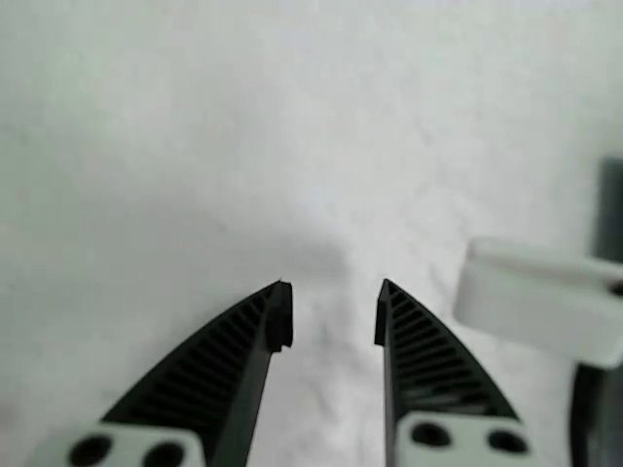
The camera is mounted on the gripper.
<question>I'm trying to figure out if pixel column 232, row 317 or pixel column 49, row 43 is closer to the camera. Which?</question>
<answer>pixel column 232, row 317</answer>
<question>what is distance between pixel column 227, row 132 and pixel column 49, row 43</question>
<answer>~0.058m</answer>
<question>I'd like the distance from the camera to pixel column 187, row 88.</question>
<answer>~0.138m</answer>
